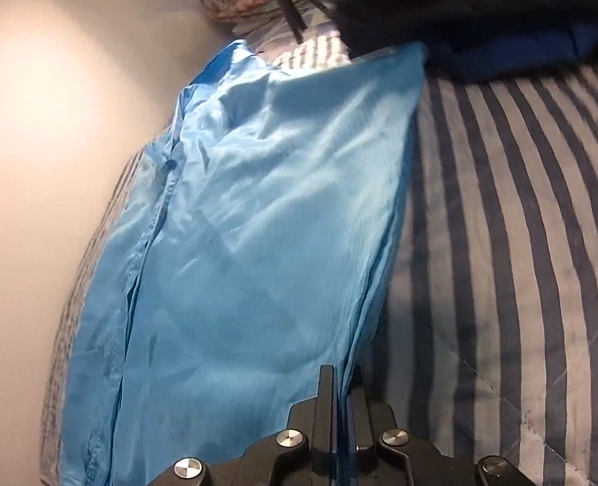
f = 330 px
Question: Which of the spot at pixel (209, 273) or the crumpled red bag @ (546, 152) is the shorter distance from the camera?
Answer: not in the image

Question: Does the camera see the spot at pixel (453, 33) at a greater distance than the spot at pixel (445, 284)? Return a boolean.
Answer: true

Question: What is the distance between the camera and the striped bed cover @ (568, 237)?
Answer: 12.2 cm

